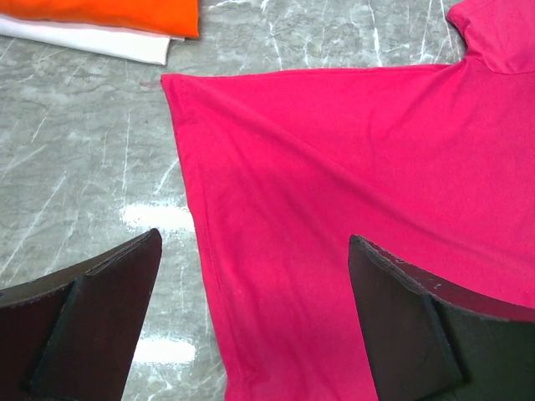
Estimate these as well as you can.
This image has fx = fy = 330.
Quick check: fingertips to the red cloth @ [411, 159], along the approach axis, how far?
195 millimetres
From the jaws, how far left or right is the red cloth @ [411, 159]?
169 millimetres to the right
